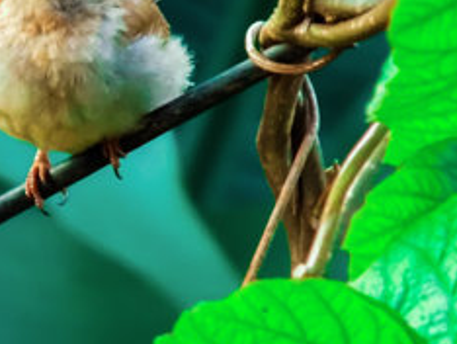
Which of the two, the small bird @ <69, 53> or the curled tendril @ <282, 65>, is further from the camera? The small bird.
